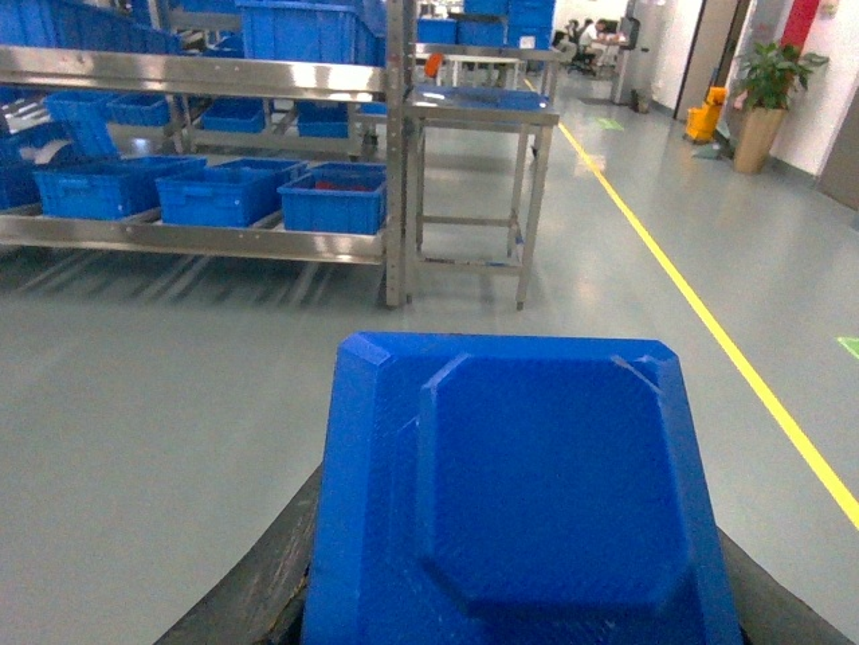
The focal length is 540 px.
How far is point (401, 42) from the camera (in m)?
1.711
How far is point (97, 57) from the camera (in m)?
1.645
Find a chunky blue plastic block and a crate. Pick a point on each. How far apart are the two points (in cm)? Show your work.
Chunky blue plastic block: pixel (514, 487), depth ≈ 6.4 cm
Crate: pixel (338, 198), depth ≈ 191.2 cm
Offset across the image ≈ 62.7 cm
Depth offset = 191.2 - 6.4 = 184.8 cm
Distance = √(offset across the image² + depth offset²) = √(62.7² + 184.8²) = 195.1 cm
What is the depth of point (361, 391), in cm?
6.6
